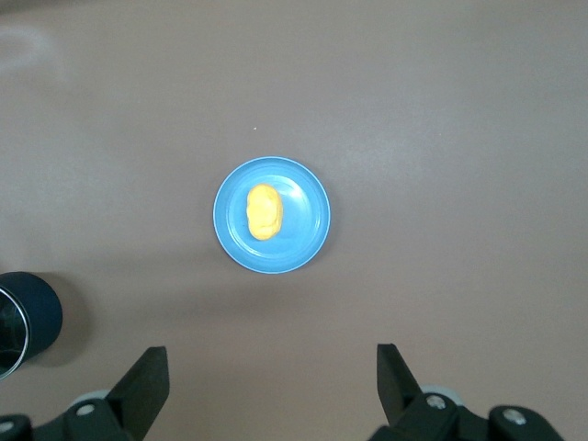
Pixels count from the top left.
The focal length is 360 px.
Q: What distance separates pixel (21, 359) from the camera, in metres?
A: 0.552 meters
Q: is pixel (430, 401) nearer to camera compared to pixel (119, 150)
Write 1 for yes and 0 for no.
A: 1
Q: Estimate the camera's range to the pot at (32, 317). Measure in metres.
A: 0.570 meters
Q: What depth does the camera see the potato at (265, 212) at, in metres?
A: 0.562 meters
Q: How far does pixel (180, 202) lie from the point of view of this shot, in metres?
A: 0.628 meters
